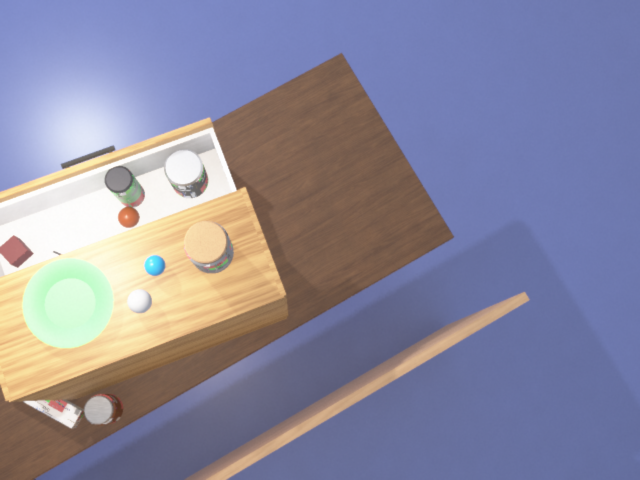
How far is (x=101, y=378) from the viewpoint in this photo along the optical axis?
1.680m

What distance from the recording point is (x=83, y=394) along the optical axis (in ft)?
6.139

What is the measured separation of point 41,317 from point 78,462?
1231 mm

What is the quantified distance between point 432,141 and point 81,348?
160.0 centimetres

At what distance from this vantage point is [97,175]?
5.239ft

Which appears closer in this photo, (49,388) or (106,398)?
(49,388)

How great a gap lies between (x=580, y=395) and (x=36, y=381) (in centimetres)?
177.9

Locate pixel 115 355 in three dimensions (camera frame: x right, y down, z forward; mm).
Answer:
(-363, 205, 1486)

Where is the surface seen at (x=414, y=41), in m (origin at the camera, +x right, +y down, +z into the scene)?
(0.320, -0.672, 2.835)

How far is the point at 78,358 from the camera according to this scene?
1.484 metres

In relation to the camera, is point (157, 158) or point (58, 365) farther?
point (157, 158)

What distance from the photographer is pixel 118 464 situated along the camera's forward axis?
8.416 ft

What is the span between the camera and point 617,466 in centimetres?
260.7

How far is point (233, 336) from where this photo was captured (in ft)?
6.196

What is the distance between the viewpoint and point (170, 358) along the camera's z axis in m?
1.826

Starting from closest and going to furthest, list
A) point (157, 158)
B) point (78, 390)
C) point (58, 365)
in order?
point (58, 365) < point (157, 158) < point (78, 390)

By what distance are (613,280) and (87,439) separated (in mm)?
1714
